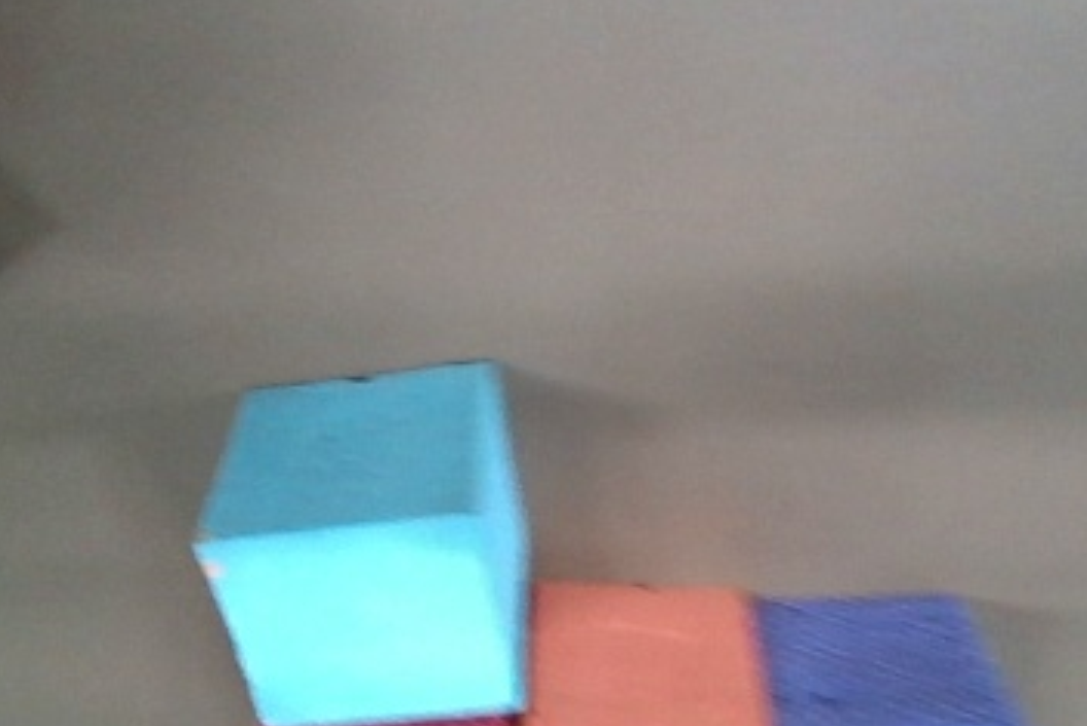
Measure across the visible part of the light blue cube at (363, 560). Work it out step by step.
Actual size ≈ 8.4 cm
Endpoints: (343, 377), (382, 724)
Size in pixels = √((382 − 343)² + (724 − 377)²) = 349 px
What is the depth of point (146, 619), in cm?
34.6
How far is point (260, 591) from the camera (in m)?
0.26
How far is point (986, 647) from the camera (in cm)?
34.7
